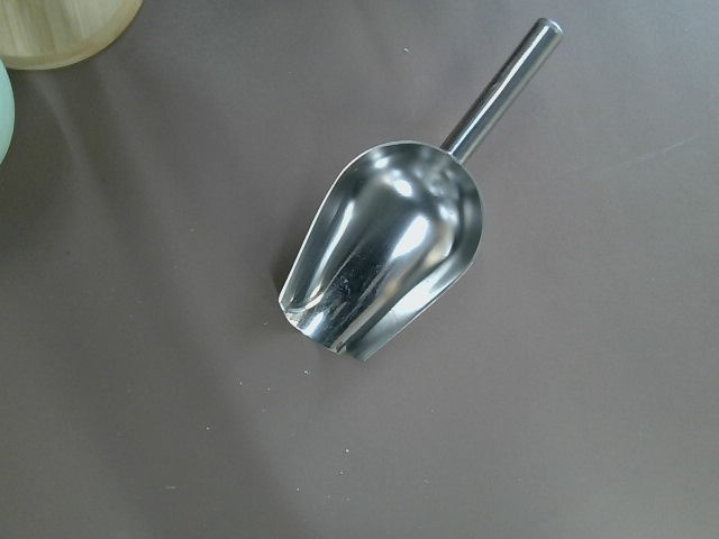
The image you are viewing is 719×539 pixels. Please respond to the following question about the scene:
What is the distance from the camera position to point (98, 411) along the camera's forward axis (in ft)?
1.109

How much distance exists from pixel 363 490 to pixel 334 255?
0.169m

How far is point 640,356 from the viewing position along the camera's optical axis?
37.9cm

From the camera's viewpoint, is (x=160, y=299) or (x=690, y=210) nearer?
(x=160, y=299)

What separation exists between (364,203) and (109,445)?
0.754ft

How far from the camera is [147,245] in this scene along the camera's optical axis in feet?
1.092

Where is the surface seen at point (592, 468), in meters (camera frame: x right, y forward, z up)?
(0.171, 0.382, -0.148)

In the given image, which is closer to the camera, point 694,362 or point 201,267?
point 201,267

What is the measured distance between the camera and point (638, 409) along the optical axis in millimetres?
382

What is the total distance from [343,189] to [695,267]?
0.882 feet

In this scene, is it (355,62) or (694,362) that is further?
(694,362)

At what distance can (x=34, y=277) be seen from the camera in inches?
12.85

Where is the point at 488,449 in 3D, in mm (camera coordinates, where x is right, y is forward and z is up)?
(91, 371, -130)

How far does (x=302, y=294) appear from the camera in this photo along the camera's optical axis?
0.327 m

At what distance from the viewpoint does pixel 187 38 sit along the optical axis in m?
0.325

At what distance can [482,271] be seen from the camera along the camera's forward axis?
0.360 metres

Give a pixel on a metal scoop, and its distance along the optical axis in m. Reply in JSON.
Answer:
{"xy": [389, 263], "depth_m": 0.326}

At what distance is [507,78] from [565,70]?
83 mm
